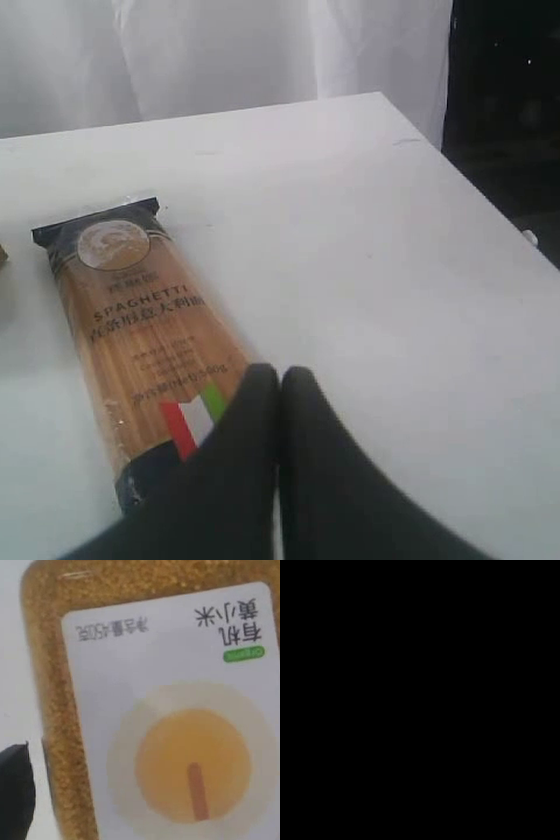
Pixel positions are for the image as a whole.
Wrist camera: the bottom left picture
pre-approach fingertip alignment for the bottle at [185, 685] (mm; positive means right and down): (-1, -30)
